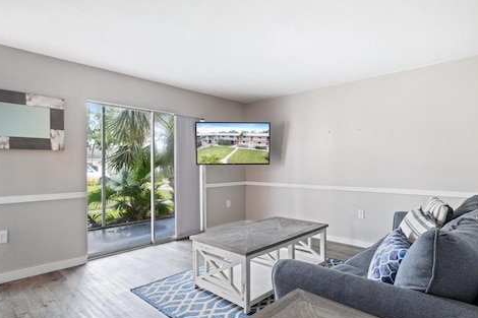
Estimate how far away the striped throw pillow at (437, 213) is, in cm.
194.5
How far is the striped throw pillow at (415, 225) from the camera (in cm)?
183.0
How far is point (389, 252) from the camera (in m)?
1.514
